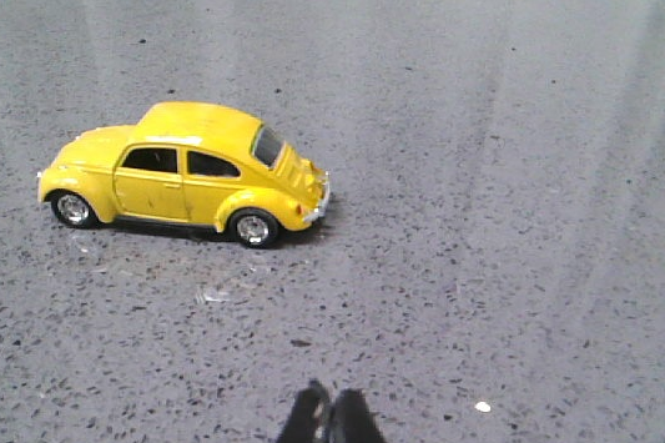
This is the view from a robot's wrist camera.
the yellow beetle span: 0.11 m
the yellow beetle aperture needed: 0.05 m
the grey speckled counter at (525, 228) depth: 0.25 m
